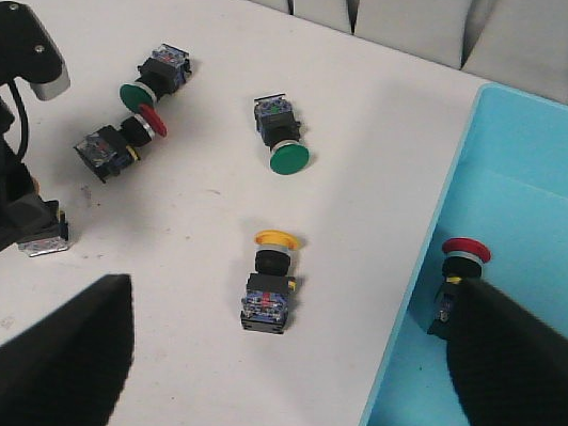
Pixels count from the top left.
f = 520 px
* **lens-to-point 168,52 distance:** 542 millimetres
* **depth to point 132,371:** 416 millimetres
* **distance between point 509,230 and point 168,52:** 377 millimetres
